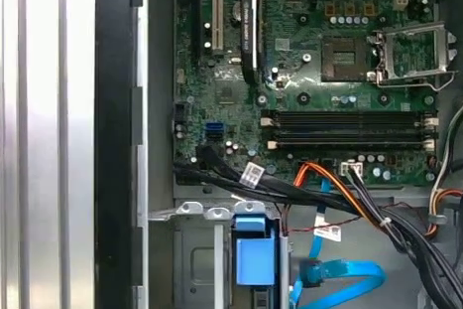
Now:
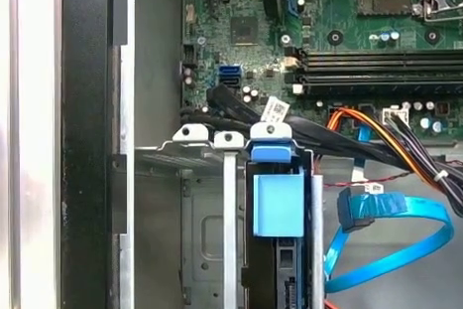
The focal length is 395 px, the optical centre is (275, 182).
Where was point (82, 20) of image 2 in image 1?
[110, 129]
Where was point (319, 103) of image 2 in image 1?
[290, 156]
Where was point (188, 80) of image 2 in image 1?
[179, 135]
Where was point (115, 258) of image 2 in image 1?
[134, 305]
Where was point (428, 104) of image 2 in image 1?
[379, 157]
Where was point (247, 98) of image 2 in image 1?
[229, 151]
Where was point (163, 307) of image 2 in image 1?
out of view
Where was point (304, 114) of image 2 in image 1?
[278, 163]
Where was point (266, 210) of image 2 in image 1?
[245, 265]
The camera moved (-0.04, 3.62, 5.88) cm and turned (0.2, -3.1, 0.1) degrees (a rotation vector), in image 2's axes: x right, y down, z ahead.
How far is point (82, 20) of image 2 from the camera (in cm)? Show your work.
Same point in image 1: (110, 129)
Lens distortion: small
With the camera's turn undone = (110, 129) rotated by (-0.2, 3.1, -0.1) degrees = (135, 132)
Parallax in y = 132 - 20 = 112 px
Pixels from centre = 132 - 182 = -50 px
Depth = (focal length × move down - pixels from centre × move ahead) / parallax = (395 × 3.62 - (-50) × 5.88) / 112 = (1429.9 - (-294)) / 112 = 1723.9 / 112 = 15.4 cm
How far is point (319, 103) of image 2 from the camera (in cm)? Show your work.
Same point in image 1: (290, 156)
Lens distortion: small
With the camera's turn undone = (290, 156) rotated by (-0.2, 3.1, -0.1) degrees = (311, 157)
Parallax in y = 157 - 103 = 54 px
Pixels from centre = 157 - 182 = -25 px
Depth = (focal length × move down - pixels from centre × move ahead) / parallax = (395 × 3.62 - (-25) × 5.88) / 54 = (1429.9 - (-147)) / 54 = 1576.9 / 54 = 29.2 cm
